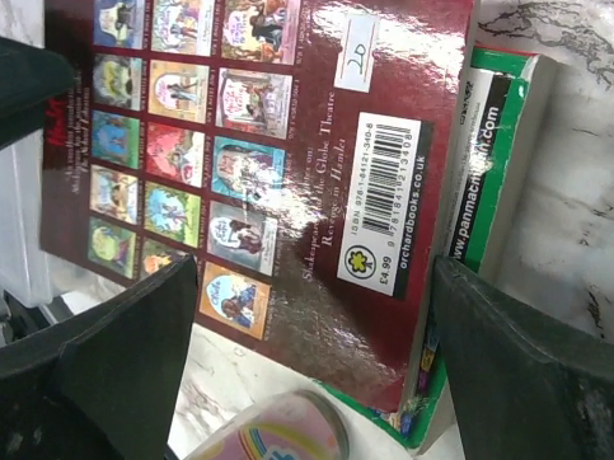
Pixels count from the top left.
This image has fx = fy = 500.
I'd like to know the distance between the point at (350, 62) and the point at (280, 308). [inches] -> roughly 3.3 inches
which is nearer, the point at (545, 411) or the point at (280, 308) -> the point at (545, 411)
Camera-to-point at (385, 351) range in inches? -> roughly 6.0 inches
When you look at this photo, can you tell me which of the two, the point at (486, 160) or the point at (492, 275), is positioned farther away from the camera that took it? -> the point at (492, 275)
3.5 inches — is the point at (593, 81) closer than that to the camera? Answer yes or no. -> no
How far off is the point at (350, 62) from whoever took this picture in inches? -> roughly 5.6 inches
